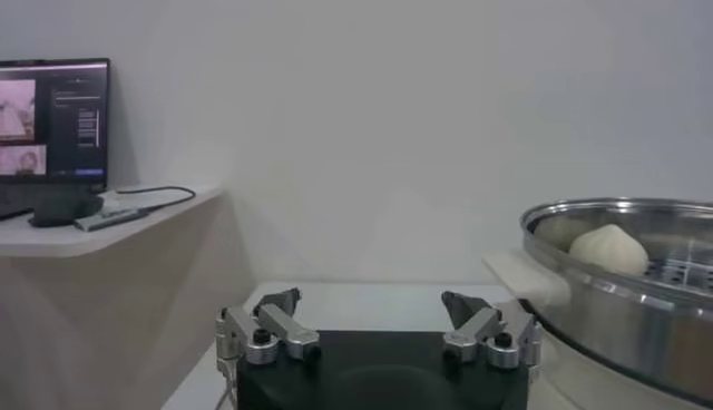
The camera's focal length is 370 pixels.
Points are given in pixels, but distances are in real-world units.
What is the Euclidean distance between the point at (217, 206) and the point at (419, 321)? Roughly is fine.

45cm

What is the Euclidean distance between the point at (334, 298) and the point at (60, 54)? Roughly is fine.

72cm

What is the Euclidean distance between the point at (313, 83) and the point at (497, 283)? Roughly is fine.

52cm

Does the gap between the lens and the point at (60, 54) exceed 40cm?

yes

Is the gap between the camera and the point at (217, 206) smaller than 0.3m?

no

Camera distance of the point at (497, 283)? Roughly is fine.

71cm

